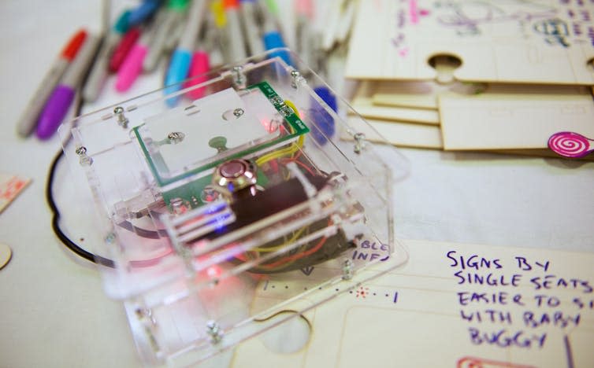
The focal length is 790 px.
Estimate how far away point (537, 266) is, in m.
0.511
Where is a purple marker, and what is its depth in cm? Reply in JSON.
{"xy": [66, 90], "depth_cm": 65.6}
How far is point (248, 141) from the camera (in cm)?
51.3
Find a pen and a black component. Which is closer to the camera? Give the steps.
Pen: pixel (49, 84), depth ≈ 66.4 cm
Black component: pixel (268, 204), depth ≈ 48.5 cm
Depths: 48.5 < 66.4
Answer: black component
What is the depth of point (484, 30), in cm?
64.7
